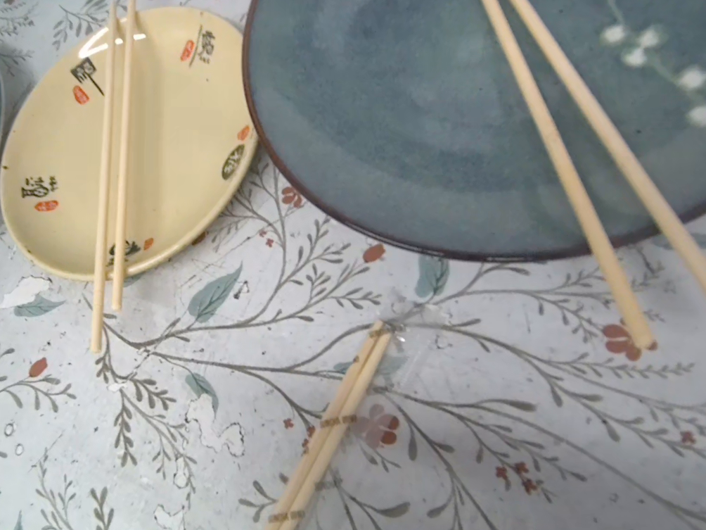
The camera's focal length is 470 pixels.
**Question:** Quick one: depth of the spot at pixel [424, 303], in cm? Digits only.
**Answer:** 20.0

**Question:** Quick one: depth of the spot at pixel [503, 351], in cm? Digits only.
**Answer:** 19.1

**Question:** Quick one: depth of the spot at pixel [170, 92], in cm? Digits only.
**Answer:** 25.6

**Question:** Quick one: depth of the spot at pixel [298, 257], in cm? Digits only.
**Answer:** 21.2

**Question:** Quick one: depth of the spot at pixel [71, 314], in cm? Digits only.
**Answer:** 21.3

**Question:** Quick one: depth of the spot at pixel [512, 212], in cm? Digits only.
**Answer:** 19.2

